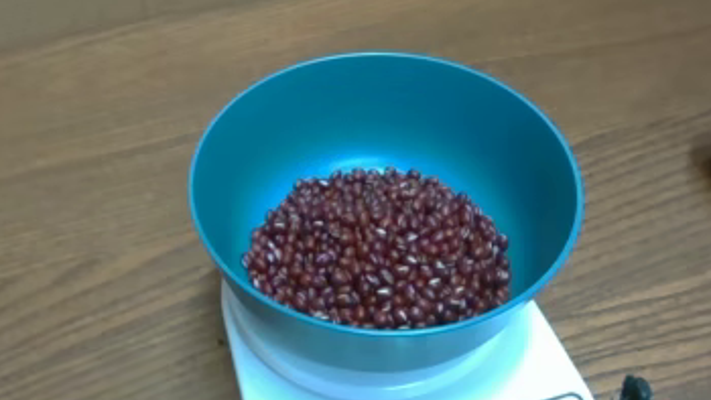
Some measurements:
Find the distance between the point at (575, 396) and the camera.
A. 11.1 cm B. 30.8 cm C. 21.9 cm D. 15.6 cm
B. 30.8 cm
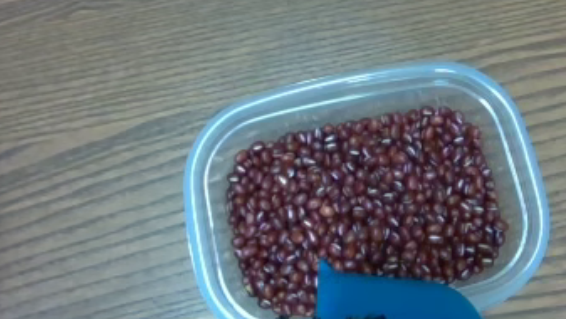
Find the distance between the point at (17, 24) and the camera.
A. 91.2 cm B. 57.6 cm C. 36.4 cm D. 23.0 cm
C. 36.4 cm
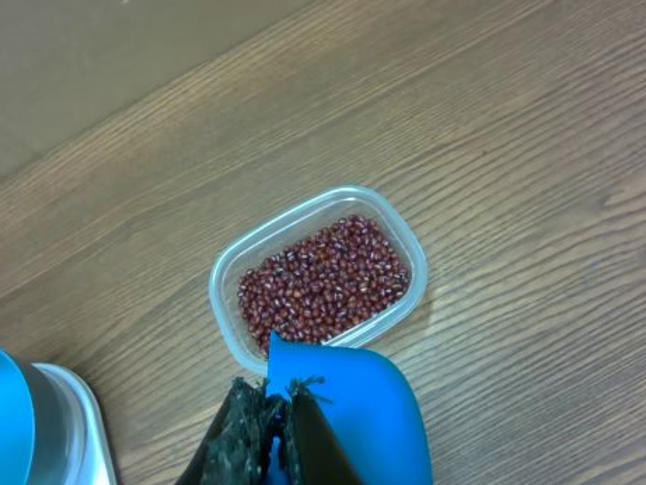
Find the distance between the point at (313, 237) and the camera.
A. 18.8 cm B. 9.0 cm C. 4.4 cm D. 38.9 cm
D. 38.9 cm
